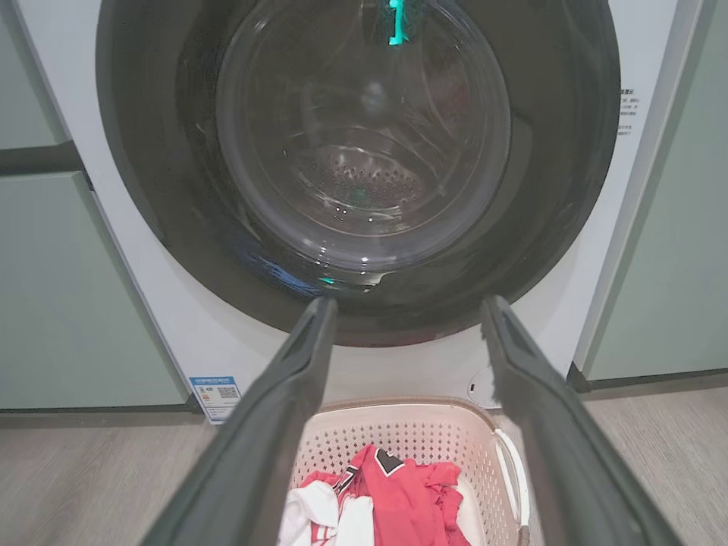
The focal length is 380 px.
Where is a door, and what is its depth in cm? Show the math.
Position in the image: (162, 190)
Edges: (120, 173), (606, 173)
Apparent size = 606 - 120 = 486 px
Actual size ~ 48.1 cm
Depth = focal length * actual size / apparent size = 380 * 48.1 / 486 = 37.6 cm
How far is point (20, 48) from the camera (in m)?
0.320
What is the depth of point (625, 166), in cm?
42.4
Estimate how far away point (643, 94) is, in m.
0.381
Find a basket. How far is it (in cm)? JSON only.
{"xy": [406, 428], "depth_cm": 55.2}
